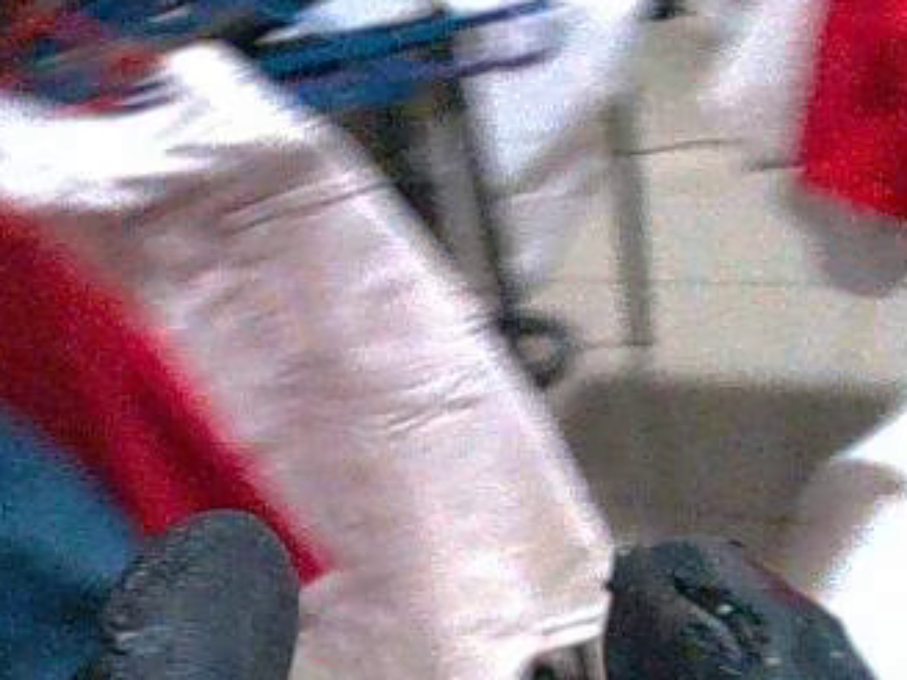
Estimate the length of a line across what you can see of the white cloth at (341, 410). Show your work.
Actual size ~ 42.9 cm
Edges: (109, 115), (535, 656)
Apparent size = sqrt((535 - 109)**2 + (656 - 115)**2) = 689 px
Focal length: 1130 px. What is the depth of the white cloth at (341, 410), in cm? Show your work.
Distance from the camera = focal length * actual size / apparent size = 1130 * 42.9 / 689 = 70.4 cm
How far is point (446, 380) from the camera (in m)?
0.67
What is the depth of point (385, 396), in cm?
67.0
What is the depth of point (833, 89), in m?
0.72
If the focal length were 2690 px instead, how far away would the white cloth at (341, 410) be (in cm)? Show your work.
Distance from the camera = focal length * actual size / apparent size = 2690 * 42.9 / 689 = 167.5 cm
